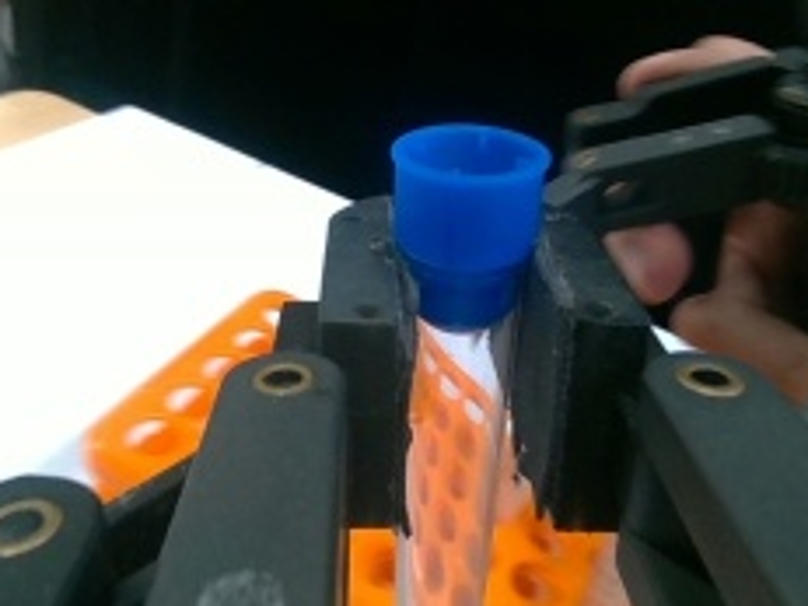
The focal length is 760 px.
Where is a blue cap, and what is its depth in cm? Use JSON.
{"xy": [456, 236], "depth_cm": 8.9}
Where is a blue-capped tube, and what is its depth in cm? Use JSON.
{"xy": [456, 436], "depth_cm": 9.6}
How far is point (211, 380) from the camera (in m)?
0.295
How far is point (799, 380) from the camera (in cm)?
19.6
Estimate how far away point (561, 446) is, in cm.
8.3
